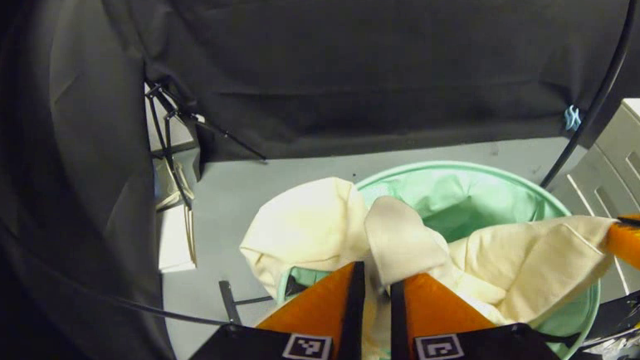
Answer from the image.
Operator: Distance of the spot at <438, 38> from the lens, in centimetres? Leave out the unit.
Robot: 56.4
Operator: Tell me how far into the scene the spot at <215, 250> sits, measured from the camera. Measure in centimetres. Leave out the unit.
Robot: 78.6
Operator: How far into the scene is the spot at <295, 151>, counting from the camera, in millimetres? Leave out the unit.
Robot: 977
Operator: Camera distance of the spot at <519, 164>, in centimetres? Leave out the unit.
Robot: 81.7
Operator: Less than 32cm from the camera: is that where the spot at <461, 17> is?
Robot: no
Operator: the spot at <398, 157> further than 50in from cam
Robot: no
